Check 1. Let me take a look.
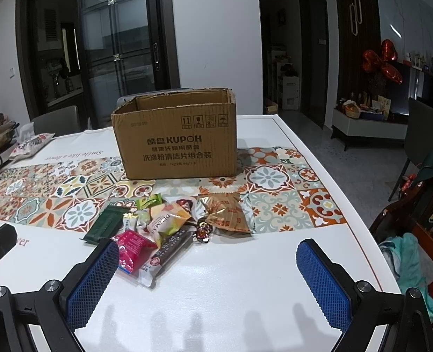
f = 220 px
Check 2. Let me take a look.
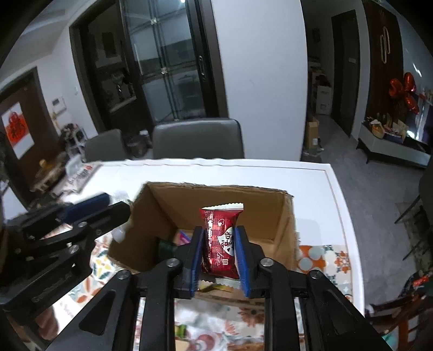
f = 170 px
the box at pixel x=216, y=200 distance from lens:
0.25 meters
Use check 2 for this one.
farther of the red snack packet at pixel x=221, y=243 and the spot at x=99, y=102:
The spot at x=99, y=102
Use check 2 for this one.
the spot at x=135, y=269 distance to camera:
0.23 meters
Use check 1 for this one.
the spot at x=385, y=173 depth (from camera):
1.65 meters
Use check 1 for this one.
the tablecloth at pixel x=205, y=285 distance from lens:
0.23 meters
